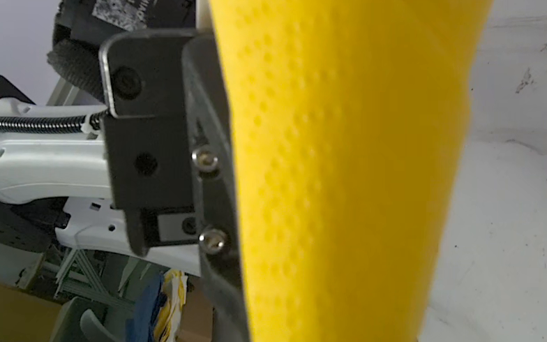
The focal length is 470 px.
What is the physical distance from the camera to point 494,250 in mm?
422

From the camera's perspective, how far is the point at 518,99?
0.47 m

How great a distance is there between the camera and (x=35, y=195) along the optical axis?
37.1 centimetres

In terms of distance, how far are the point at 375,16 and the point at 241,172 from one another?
0.02 meters

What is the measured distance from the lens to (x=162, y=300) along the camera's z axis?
95.8 centimetres

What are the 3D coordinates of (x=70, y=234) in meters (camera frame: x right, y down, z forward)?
(-0.166, 0.050, 0.422)

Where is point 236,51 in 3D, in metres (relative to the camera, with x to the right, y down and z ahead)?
(-0.004, -0.012, 0.053)

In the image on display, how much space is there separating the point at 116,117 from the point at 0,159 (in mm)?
263

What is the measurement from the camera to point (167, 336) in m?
0.89

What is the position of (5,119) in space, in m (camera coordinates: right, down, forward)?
(-0.186, -0.035, 0.359)

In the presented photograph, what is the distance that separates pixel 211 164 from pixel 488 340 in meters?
0.37

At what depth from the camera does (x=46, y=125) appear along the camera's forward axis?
34.4 cm

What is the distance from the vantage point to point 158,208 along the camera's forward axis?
149 millimetres

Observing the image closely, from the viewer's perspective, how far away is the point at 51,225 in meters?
0.41

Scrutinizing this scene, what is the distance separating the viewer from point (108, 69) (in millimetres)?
124
